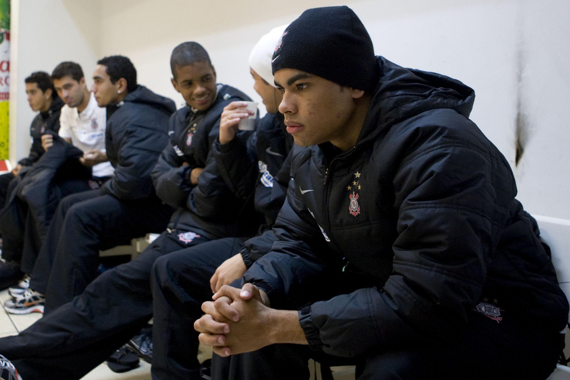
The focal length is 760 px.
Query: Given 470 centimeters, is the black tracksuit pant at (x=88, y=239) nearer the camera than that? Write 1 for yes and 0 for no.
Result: 1
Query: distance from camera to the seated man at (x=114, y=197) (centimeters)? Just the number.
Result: 283.0
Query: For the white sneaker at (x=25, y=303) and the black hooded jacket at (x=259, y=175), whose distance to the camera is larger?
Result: white sneaker
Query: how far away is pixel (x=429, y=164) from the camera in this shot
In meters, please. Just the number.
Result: 1.611
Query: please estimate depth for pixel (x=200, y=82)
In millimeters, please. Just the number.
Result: 2525
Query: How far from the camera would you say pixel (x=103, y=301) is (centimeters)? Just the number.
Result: 227.9
